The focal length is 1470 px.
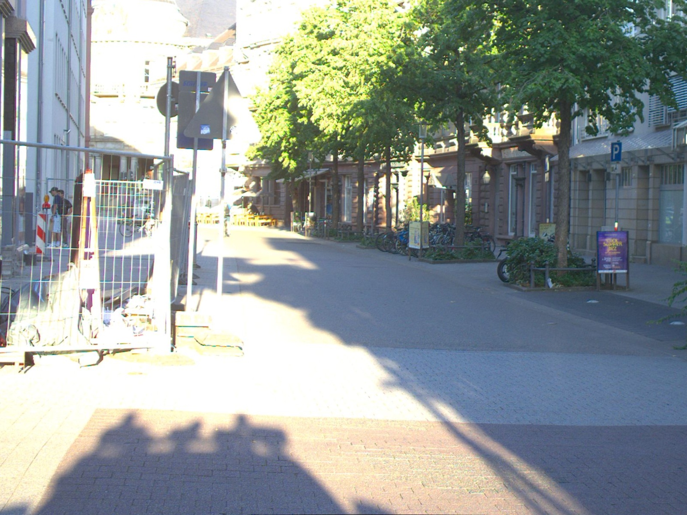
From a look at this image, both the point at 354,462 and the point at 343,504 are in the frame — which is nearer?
the point at 343,504

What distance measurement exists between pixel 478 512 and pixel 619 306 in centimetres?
1941

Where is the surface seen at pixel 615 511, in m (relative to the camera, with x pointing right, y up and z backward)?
(1.47, -1.37, -7.94)

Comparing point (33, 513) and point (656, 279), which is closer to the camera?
point (33, 513)

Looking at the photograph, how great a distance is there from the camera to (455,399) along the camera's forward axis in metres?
12.7

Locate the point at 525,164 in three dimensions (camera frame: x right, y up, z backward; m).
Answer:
(7.56, 3.84, -61.12)

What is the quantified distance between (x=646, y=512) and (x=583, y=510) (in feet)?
1.11

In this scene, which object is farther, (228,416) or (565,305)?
(565,305)

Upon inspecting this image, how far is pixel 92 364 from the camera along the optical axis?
13.8 metres

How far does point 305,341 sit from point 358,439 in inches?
294

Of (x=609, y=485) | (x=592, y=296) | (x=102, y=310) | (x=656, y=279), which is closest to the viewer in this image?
(x=609, y=485)

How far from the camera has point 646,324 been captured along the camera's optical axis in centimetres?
2290

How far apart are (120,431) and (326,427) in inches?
62.9

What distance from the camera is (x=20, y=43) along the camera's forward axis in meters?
32.6

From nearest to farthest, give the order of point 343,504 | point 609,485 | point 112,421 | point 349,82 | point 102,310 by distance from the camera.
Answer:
point 343,504, point 609,485, point 112,421, point 102,310, point 349,82

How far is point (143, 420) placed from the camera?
34.2 ft

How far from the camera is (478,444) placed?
33.6ft

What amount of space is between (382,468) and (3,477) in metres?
2.26

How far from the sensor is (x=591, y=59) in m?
29.9

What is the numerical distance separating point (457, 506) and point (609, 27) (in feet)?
88.8

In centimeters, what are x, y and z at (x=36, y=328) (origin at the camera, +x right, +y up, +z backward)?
(-284, -66, -1366)

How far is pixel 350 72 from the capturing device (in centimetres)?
5963

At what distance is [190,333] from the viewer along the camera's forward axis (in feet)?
52.4
